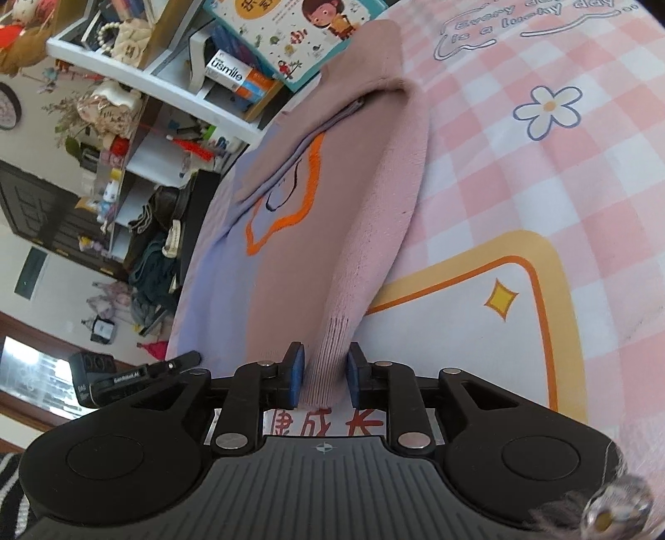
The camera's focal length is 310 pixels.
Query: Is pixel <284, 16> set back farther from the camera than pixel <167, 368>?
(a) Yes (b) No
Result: a
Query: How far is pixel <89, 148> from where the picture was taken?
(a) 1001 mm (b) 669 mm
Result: a
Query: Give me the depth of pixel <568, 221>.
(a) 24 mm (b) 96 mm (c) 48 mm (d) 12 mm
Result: b
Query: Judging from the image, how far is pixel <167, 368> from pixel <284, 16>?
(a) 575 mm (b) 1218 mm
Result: a
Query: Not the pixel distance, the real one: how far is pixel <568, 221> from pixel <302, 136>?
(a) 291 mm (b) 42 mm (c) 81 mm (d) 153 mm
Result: a
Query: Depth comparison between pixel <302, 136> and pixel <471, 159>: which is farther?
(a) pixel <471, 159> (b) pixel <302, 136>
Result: b
